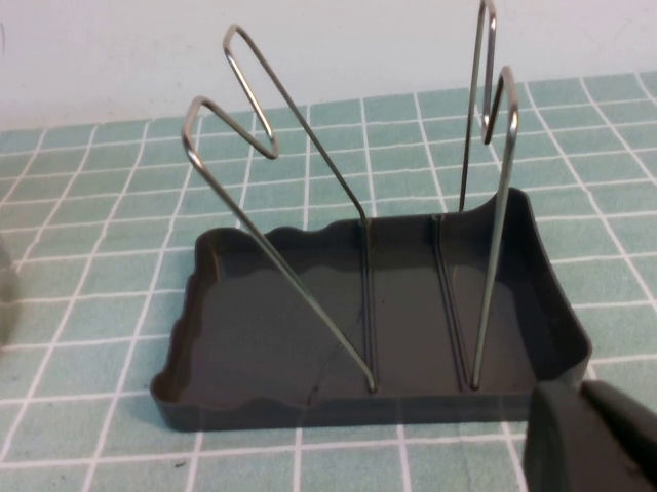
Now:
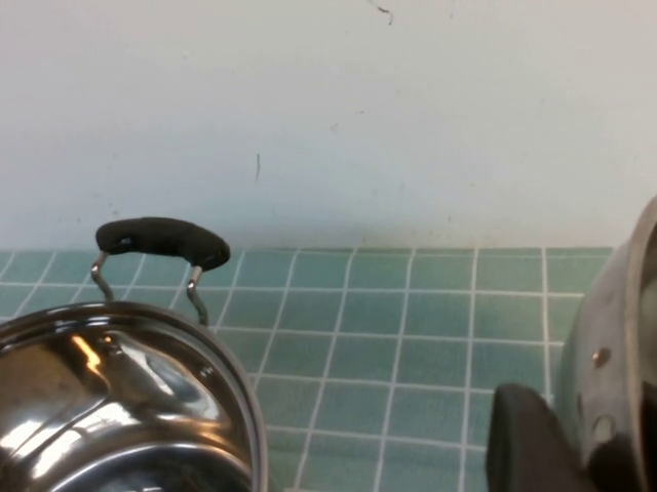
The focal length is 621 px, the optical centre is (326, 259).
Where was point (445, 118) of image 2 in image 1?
out of view
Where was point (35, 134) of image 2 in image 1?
out of view
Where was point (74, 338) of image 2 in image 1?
out of view
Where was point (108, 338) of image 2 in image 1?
out of view
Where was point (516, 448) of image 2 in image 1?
on the gripper
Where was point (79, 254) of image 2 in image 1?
out of view
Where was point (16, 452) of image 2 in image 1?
out of view
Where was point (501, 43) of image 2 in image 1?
out of view
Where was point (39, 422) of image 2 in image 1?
out of view
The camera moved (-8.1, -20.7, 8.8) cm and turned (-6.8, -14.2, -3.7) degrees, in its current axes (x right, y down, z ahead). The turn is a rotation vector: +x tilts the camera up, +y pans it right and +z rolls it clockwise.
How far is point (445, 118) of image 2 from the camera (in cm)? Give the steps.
Match in image 1: out of view, so can't triangulate
Depth by eye ≈ 44.6 cm
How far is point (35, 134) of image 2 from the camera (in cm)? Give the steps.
Match in image 1: out of view, so can't triangulate
Depth by eye ≈ 52.1 cm
